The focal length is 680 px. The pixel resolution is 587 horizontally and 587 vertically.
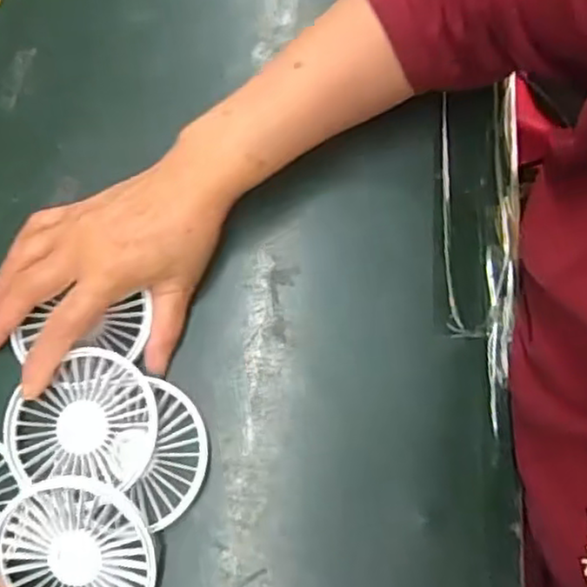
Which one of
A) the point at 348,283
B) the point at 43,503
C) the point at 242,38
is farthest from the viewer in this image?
the point at 242,38

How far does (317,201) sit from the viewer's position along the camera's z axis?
0.446m

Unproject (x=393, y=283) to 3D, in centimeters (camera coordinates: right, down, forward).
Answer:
(6.3, -0.7, 43.5)

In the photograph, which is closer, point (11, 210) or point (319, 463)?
point (319, 463)

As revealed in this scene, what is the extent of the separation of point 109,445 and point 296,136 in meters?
0.208

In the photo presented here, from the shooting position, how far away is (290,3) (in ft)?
1.642

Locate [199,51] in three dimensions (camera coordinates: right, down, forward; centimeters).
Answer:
(-6.8, -17.6, 49.4)

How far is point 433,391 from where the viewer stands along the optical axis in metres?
0.411

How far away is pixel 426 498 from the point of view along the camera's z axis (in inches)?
15.26

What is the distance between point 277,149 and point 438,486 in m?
0.215

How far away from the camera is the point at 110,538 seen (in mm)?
362

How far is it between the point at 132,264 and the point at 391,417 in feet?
0.576

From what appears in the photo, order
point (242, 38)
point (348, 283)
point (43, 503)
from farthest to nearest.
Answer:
point (242, 38), point (348, 283), point (43, 503)

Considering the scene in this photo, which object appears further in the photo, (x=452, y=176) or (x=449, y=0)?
(x=452, y=176)

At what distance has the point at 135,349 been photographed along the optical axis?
398 mm

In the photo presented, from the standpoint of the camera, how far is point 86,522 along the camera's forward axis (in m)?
0.364

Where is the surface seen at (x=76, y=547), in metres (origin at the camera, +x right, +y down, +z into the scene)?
(-0.117, 0.137, 0.362)

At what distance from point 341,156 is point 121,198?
0.486 feet

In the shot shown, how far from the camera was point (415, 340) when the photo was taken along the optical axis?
422 mm

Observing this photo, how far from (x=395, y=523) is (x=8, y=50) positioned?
16.15 inches

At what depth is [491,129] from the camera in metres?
0.458

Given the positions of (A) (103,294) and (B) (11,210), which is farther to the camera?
(B) (11,210)

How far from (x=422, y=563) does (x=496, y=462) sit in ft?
0.235
